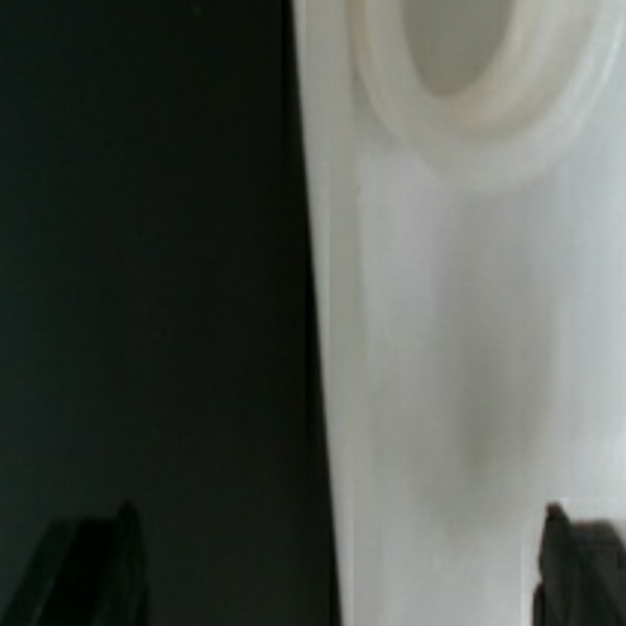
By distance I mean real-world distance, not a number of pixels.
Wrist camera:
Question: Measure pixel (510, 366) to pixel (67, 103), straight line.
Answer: 105 millimeters

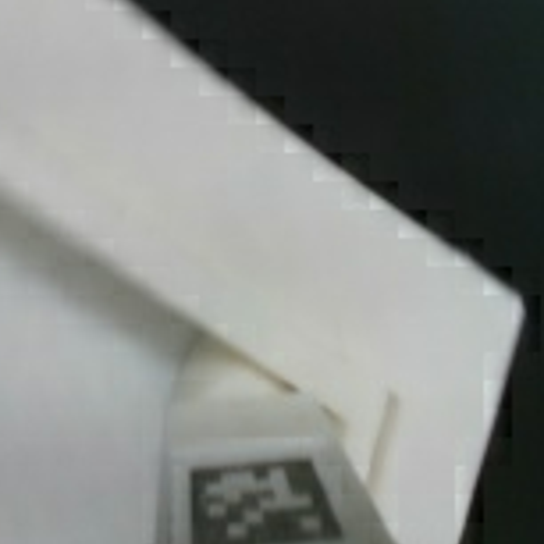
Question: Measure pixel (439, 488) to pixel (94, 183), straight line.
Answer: 82 millimeters

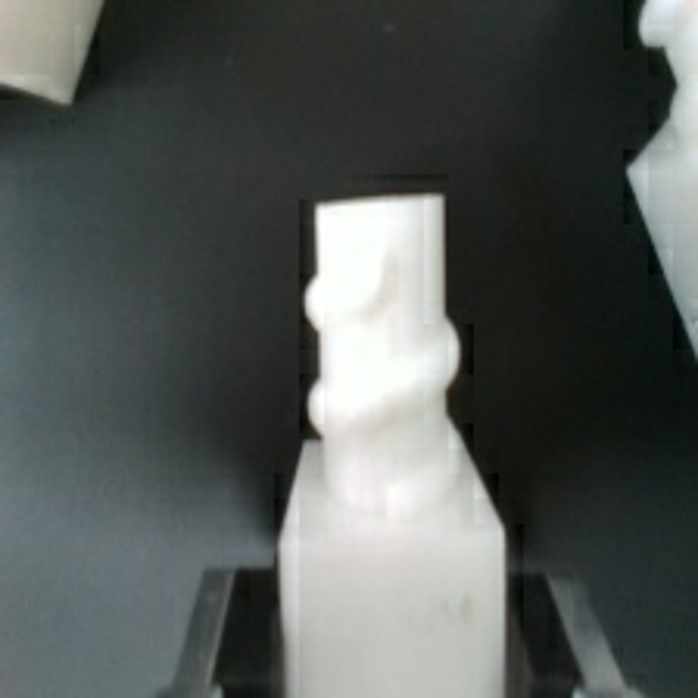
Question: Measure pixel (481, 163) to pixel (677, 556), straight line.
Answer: 60 millimeters

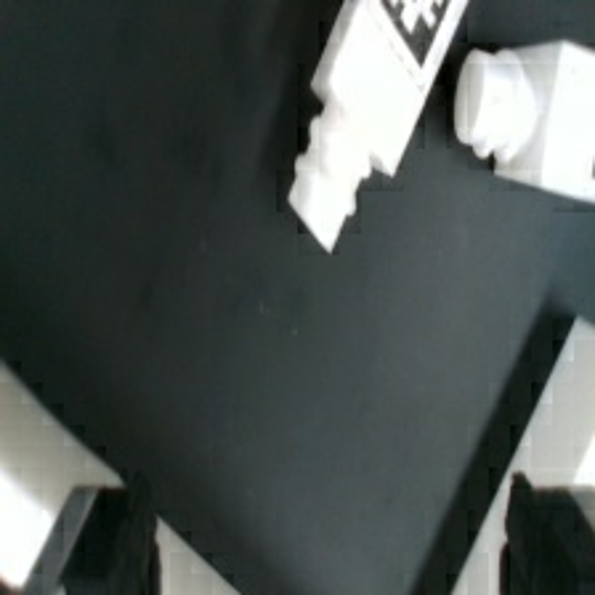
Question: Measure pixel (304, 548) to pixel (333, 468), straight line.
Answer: 25 millimeters

